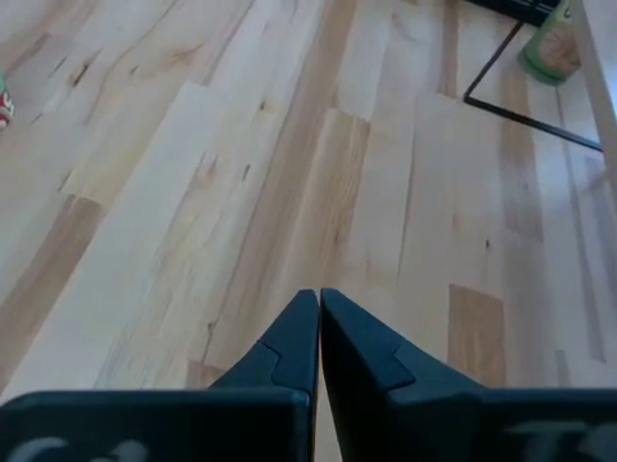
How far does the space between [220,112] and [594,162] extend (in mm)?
403

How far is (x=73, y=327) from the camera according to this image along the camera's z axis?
24.5 cm

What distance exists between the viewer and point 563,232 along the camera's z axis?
0.404 meters

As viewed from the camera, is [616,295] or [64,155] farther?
[616,295]

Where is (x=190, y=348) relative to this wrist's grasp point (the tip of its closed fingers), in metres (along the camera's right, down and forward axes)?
(-0.077, 0.055, 0.150)

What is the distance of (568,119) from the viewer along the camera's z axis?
1.643 ft

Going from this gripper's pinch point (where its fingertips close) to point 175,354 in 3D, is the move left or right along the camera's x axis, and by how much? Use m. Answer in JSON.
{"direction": "left", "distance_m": 0.086}

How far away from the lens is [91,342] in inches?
9.63

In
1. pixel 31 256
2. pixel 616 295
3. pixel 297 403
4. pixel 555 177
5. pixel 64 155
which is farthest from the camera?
pixel 555 177

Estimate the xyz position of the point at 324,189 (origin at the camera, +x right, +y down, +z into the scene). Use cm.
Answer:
(1.2, -3.5, 35.3)

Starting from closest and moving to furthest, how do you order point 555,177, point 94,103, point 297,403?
point 297,403 → point 94,103 → point 555,177

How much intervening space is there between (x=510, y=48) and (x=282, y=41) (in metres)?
0.309

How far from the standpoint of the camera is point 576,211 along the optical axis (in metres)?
0.424

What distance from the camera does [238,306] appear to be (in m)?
0.282

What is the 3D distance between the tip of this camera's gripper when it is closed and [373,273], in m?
0.220

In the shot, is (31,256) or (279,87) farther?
(279,87)

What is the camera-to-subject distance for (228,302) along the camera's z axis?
28.1 cm

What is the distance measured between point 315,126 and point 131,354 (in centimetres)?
25.1

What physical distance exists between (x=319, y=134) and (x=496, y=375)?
24.3 centimetres

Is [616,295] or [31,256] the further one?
[616,295]

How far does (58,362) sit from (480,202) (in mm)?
361

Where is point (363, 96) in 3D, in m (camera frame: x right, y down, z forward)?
(0.054, -0.136, 0.427)

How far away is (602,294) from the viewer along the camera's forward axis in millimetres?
377

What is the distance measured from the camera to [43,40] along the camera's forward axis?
0.352m

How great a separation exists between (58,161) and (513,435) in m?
0.340

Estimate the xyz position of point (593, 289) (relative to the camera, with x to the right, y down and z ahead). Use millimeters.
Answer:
(247, 51, 378)

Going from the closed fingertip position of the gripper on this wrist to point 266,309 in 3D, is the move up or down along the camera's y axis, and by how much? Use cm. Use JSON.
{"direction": "down", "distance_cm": 3.4}
